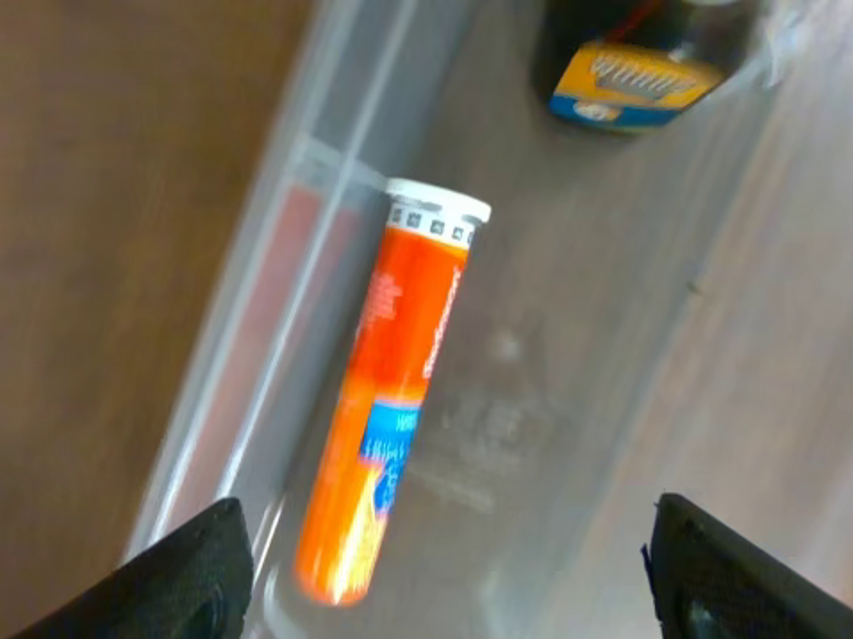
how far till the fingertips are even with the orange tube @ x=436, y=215 10.5 centimeters
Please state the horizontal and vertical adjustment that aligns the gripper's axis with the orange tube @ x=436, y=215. 0.5 centimeters to the left / 2.3 centimeters up
